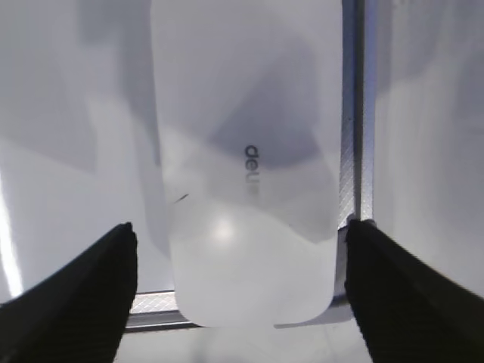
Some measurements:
Q: How distant is the eraser at 246,150 from the gripper fingertips? Answer in a sentence.
A: The eraser at 246,150 is 3.1 cm away.
